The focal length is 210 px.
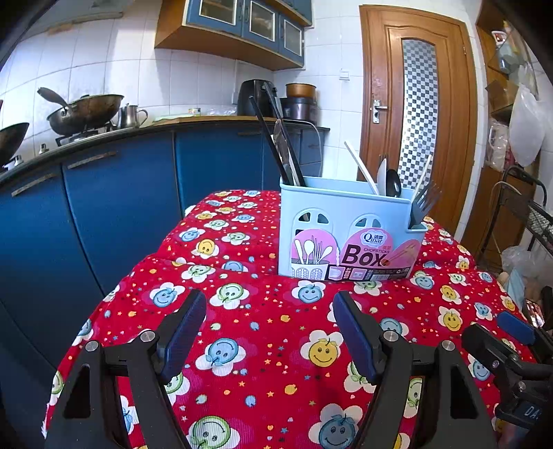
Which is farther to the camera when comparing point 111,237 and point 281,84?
point 281,84

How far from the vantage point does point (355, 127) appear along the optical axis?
1339mm

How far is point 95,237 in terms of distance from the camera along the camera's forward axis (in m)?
0.47

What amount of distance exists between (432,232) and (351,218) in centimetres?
30.4

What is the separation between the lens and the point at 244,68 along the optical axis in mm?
1229

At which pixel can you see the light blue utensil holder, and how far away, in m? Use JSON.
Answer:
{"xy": [349, 221], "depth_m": 0.213}

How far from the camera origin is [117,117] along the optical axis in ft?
2.28

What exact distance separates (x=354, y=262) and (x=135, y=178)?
0.62 metres

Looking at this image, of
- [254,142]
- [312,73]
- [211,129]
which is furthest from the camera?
[312,73]

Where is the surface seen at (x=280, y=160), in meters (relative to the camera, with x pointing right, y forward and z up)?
(0.008, 0.194, 0.072)

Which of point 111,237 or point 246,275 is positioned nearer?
point 246,275

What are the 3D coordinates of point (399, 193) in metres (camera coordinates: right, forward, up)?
(0.167, 0.239, 0.056)

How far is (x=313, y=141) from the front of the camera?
1366 millimetres

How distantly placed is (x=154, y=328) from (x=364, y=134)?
1.60 metres

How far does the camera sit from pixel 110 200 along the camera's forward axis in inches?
19.13

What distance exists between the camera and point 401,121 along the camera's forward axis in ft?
3.64

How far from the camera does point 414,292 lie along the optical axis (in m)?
0.22

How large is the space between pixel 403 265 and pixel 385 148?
53.95 inches
